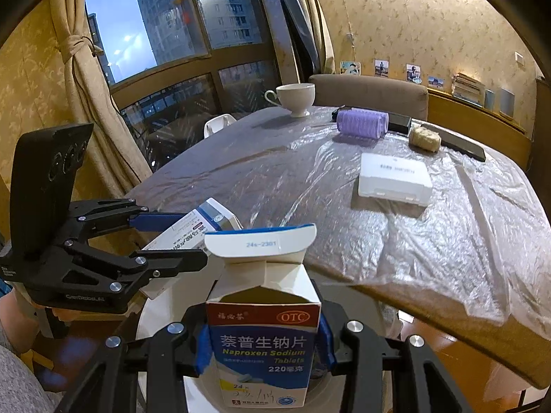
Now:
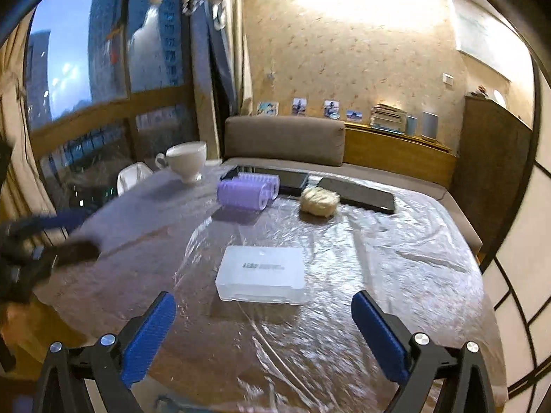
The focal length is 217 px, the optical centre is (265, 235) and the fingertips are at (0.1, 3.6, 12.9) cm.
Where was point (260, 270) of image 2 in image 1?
[395, 171]
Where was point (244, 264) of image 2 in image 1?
[381, 165]
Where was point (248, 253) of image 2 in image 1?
[382, 159]
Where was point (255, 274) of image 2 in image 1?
[391, 173]
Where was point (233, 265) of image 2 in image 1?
[371, 165]
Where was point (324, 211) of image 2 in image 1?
[431, 146]
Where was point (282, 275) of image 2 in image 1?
[413, 176]
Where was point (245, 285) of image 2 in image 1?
[384, 179]
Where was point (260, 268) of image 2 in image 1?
[394, 169]
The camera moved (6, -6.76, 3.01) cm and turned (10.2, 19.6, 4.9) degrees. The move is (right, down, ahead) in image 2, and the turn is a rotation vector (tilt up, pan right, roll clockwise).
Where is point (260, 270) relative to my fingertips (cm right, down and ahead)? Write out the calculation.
Match in image 1: (395, 171)
Lens distortion: too large to triangulate
Estimated depth: about 19.3 cm
Right of the camera = (x - centre x) * depth / focal length = (260 - 265) * 19.3 / 217 = -0.4 cm
Down from the camera = (y - centre y) * depth / focal length = (270 - 235) * 19.3 / 217 = 3.1 cm
From the fingertips = (right, down, depth) - fingertips = (-0.4, 3.1, 19.3) - (0.1, 3.6, 12.9) = (-0.5, -0.5, 6.4) cm
If I closed now, would that point be between the fingertips? no
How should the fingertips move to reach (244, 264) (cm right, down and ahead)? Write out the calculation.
Match in image 1: (381, 165)
Lens distortion: too large to triangulate
Estimated depth: about 19.9 cm
Right of the camera = (x - centre x) * depth / focal length = (244 - 265) * 19.9 / 217 = -1.9 cm
Down from the camera = (y - centre y) * depth / focal length = (264 - 235) * 19.9 / 217 = 2.7 cm
From the fingertips = (right, down, depth) - fingertips = (-1.9, 2.7, 19.9) - (0.1, 3.6, 12.9) = (-2.0, -0.9, 7.0) cm
If I closed now, would that point be between the fingertips? no
